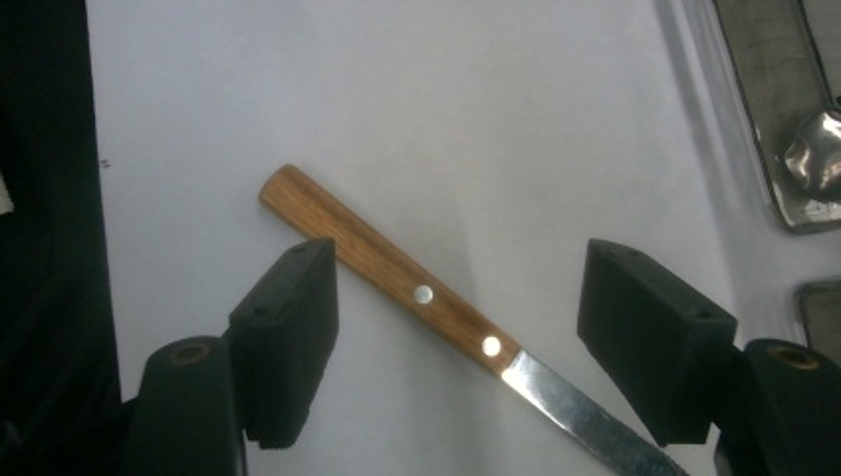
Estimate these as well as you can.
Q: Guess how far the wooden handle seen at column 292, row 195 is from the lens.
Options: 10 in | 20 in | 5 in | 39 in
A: 5 in
